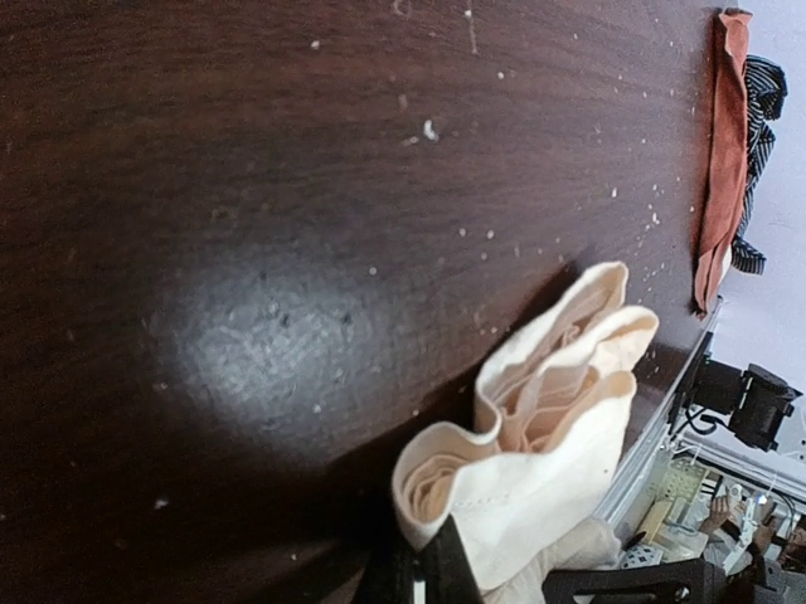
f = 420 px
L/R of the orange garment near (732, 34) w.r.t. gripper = right
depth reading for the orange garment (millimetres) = 235
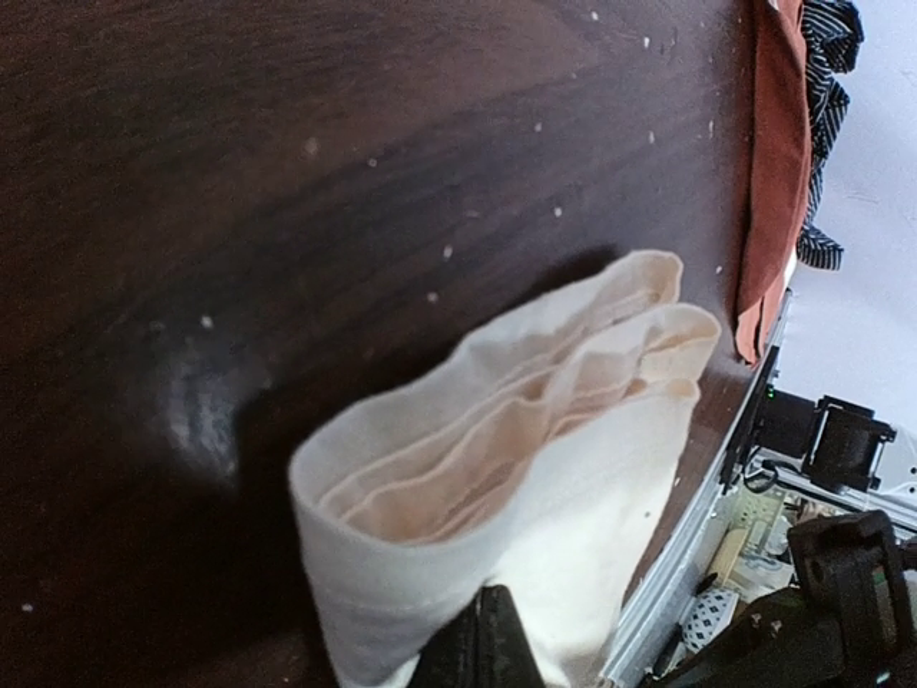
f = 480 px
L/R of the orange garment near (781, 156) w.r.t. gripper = right
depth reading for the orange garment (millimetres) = 202
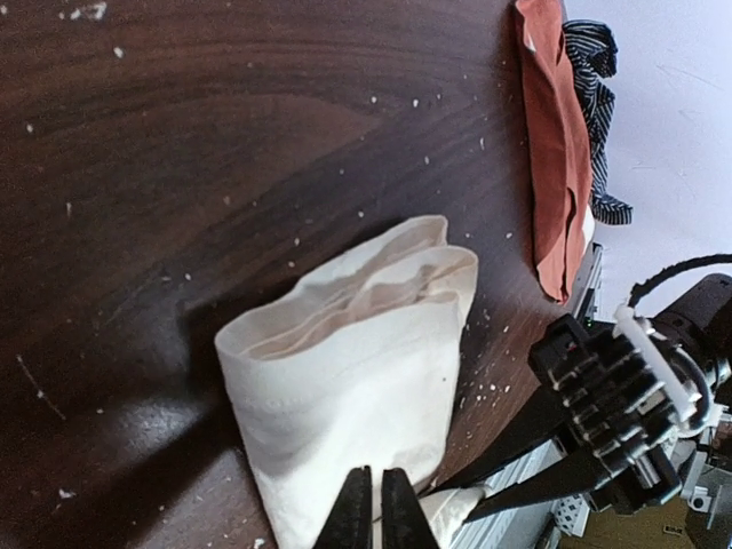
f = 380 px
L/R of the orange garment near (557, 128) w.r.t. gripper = right
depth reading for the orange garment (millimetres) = 249
